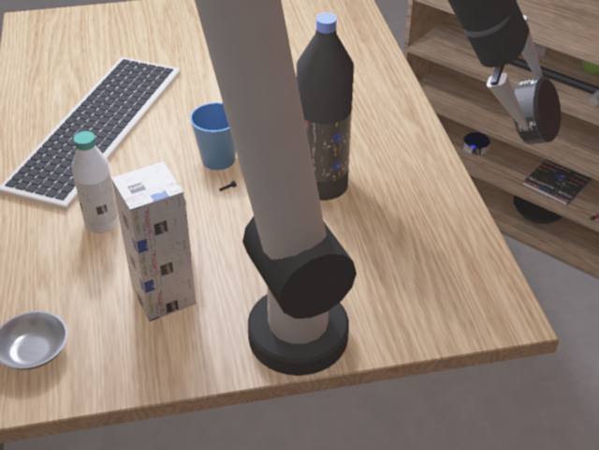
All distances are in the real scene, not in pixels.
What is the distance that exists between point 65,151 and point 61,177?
0.242ft

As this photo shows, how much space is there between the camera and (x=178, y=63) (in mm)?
1734

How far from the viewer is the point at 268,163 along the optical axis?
0.929 metres

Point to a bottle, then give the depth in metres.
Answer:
(94,186), 1.300 metres

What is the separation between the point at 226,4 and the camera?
0.786m

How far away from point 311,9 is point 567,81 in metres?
0.886

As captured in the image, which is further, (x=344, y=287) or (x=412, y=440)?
(x=412, y=440)

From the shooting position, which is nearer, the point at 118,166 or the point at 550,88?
the point at 550,88

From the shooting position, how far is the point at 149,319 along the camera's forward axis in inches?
48.23

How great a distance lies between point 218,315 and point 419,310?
0.291 metres

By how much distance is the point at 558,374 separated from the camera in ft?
7.642

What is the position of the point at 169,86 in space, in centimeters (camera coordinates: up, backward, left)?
(26.7, -166.8, 25.1)

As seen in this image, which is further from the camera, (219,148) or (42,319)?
(219,148)

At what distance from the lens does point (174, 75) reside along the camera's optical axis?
1678 mm

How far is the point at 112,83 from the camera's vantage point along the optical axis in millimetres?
1648

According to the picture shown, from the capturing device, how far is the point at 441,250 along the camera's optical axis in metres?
1.338

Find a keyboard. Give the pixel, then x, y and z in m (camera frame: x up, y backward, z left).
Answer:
[97,115], at (0.200, -1.575, 0.369)

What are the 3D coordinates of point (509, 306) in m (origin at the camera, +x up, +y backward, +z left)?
(-0.118, -1.253, -0.306)

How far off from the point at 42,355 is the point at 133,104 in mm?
585
